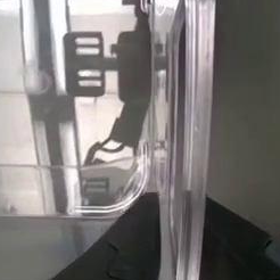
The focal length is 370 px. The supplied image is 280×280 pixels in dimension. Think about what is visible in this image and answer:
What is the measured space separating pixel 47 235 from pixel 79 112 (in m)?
0.076

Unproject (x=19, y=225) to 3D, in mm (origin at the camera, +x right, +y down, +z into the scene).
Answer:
(-68, 49, 207)

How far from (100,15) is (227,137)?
8.1 centimetres

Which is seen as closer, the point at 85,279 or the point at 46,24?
the point at 85,279

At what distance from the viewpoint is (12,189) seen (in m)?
0.199

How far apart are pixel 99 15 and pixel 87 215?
0.105m

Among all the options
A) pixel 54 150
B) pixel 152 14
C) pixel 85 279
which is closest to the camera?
pixel 85 279

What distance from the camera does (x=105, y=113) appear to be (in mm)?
180

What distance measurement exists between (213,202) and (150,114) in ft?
0.289

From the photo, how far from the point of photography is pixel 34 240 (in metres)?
0.210

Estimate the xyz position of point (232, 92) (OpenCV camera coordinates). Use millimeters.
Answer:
(43, -22, 171)

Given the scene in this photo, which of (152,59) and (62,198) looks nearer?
(152,59)

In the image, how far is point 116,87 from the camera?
176 mm

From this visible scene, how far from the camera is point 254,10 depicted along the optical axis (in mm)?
158

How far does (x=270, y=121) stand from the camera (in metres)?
0.175

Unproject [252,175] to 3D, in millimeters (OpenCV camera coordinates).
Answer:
(56, 18, 185)

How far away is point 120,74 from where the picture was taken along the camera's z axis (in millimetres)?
173

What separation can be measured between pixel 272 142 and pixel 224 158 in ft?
0.079

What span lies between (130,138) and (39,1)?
7.5 centimetres

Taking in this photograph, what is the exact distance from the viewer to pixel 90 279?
2.35 inches

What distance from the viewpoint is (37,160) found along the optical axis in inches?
7.56

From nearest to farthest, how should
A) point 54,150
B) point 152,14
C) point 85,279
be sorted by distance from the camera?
1. point 85,279
2. point 152,14
3. point 54,150

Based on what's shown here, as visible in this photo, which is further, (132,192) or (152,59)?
(132,192)
